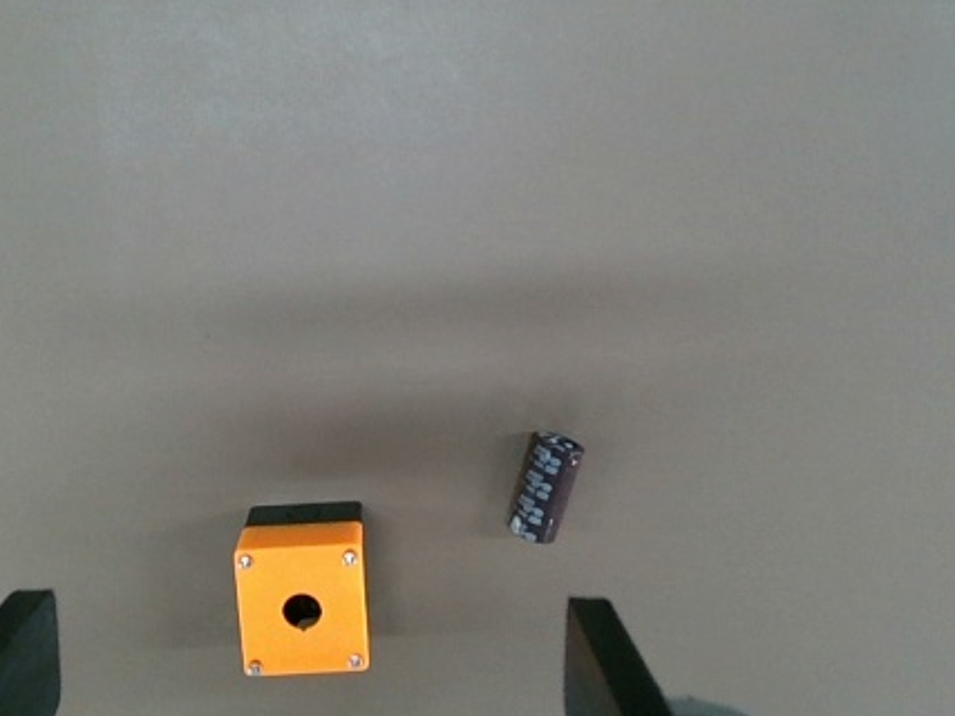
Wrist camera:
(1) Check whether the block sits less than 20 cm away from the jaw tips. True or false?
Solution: false
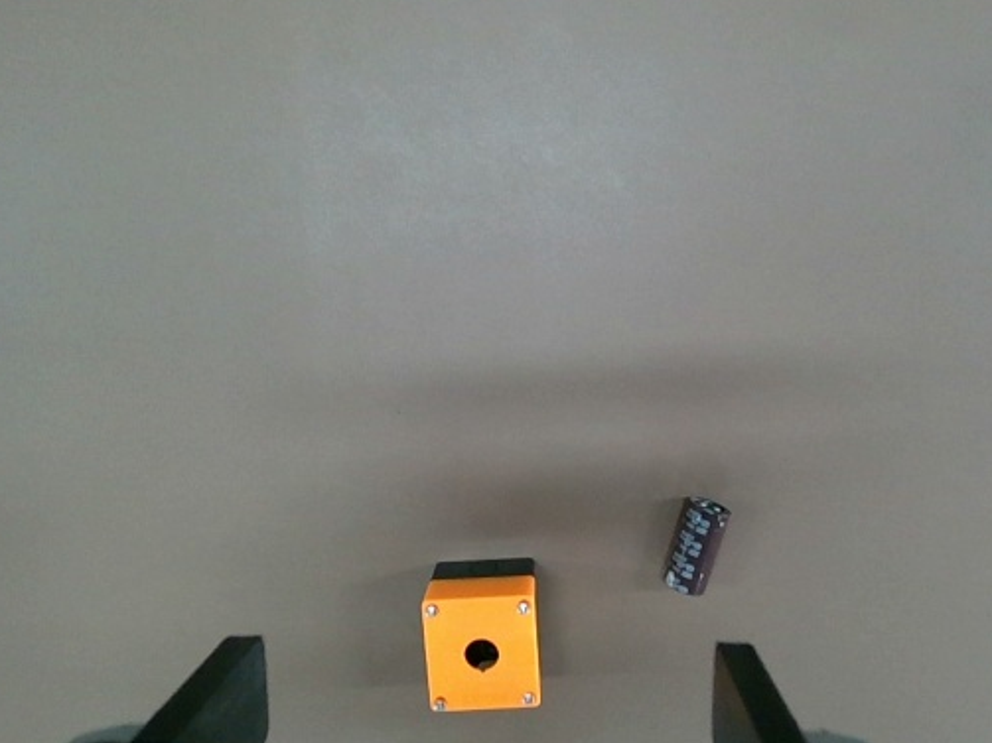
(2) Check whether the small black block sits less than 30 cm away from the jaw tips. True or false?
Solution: false
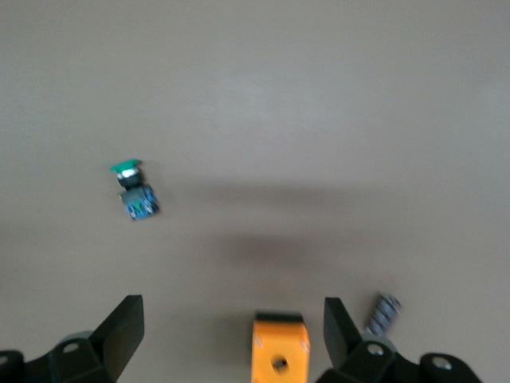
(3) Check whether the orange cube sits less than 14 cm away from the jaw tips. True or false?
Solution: false
